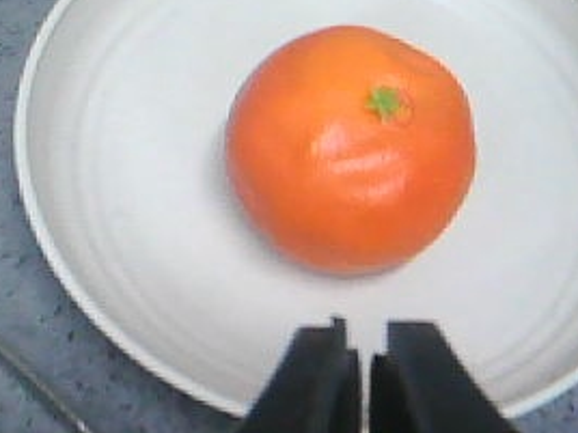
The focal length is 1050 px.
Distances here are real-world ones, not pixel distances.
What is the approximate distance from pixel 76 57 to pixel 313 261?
99 mm

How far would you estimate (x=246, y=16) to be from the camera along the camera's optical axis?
359 mm

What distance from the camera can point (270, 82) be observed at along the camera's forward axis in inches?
11.40

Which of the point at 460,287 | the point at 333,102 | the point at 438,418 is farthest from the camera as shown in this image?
the point at 460,287

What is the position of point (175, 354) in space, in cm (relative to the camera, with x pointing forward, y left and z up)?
(29.0, 3.0, -3.7)

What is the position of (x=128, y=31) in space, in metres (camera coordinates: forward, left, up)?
(0.341, 0.051, 0.060)

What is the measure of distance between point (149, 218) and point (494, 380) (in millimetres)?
111

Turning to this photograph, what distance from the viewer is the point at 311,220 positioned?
282mm

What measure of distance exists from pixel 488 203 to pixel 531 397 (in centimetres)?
7.4

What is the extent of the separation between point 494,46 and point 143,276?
0.149 m

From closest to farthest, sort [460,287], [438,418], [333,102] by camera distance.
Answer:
[438,418]
[333,102]
[460,287]

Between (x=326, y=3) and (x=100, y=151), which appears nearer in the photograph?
(x=100, y=151)

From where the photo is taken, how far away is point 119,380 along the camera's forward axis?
0.295 metres

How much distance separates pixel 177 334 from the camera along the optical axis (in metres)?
0.298

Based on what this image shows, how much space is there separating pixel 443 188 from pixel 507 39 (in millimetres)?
102

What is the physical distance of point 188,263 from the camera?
314 millimetres

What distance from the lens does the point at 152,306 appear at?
11.87 inches

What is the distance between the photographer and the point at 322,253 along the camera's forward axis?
0.290m

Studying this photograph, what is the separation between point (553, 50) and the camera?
359 millimetres

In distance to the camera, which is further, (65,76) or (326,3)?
(326,3)

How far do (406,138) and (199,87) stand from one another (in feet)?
0.300

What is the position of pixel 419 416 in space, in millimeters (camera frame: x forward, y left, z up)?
(98, -12, -18)
